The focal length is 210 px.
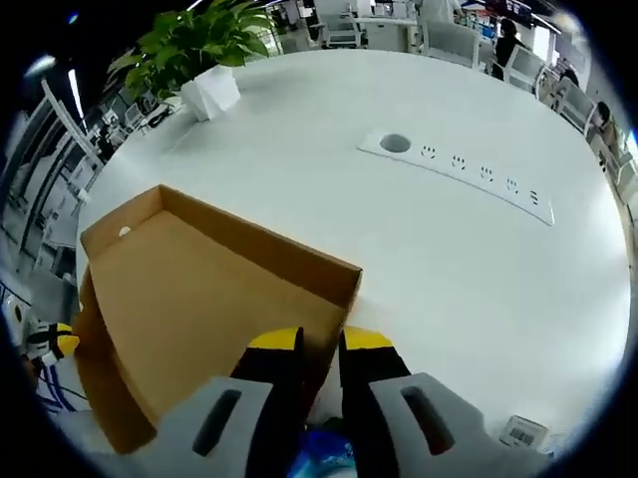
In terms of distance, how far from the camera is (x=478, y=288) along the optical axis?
0.15 m

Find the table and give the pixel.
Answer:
(289, 129)

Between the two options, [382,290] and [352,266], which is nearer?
[352,266]

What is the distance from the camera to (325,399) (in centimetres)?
13.1

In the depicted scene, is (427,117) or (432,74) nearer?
(427,117)

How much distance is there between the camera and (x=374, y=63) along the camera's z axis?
0.42 m

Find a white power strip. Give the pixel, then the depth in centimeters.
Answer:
[454, 174], 20.6 centimeters

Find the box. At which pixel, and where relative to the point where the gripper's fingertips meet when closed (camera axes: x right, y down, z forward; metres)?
(199, 289), offset (-0.122, -0.006, 0.039)

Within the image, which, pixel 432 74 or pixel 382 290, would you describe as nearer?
pixel 382 290

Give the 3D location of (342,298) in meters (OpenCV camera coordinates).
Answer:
(0.016, 0.046, 0.149)

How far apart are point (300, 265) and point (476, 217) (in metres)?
0.18

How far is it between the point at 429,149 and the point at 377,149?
0.231ft

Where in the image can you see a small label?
(523, 431)

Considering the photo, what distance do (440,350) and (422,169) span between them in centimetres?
19.2

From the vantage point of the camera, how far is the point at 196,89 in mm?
326

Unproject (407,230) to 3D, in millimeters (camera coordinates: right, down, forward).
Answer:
(82, -5, 188)

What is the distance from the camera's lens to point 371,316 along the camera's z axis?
15.9cm

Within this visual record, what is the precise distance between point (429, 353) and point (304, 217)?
0.17 meters

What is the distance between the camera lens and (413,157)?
22.8cm

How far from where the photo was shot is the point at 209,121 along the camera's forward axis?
0.42m

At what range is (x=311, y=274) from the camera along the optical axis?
0.15 meters
